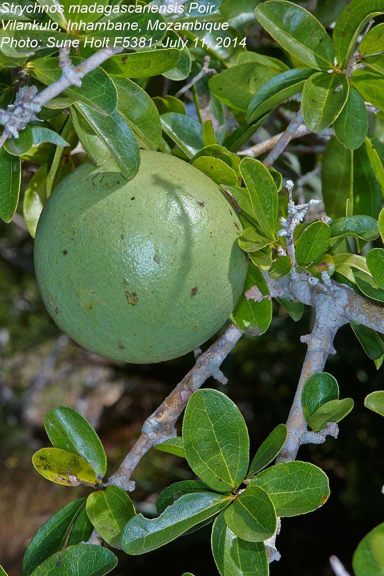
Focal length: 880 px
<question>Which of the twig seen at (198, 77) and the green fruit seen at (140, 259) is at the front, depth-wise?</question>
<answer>green fruit</answer>
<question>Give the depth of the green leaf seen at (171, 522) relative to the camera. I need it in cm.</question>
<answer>35</answer>
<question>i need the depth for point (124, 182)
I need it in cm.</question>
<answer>37</answer>
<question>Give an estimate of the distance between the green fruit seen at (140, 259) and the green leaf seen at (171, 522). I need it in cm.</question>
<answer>11</answer>
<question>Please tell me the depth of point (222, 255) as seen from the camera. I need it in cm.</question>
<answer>38</answer>
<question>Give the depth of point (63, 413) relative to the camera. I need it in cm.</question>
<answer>41</answer>
